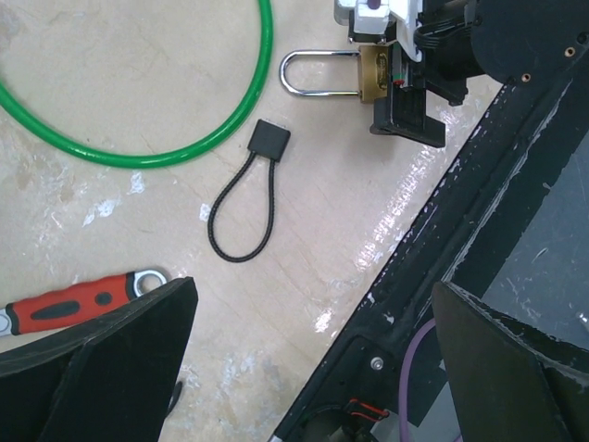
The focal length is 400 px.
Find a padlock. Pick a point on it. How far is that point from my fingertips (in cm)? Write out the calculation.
Where the fingertips would meet: at (312, 288), depth: about 14.8 cm
Padlock: at (372, 53), depth: about 36.4 cm
Forward = object depth - fingertip depth = 36.4 - 14.8 = 21.6 cm
Right of the fingertips: about 4.3 cm
Down from the fingertips: about -18.0 cm
Distance = sqrt(forward^2 + right^2 + down^2) = sqrt(21.6^2 + 4.3^2 + (-18.0)^2) = 28.4 cm
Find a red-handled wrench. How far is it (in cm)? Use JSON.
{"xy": [61, 308], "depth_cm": 34.9}
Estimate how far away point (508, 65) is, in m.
0.205
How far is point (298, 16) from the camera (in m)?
0.399
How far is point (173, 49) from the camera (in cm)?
37.8
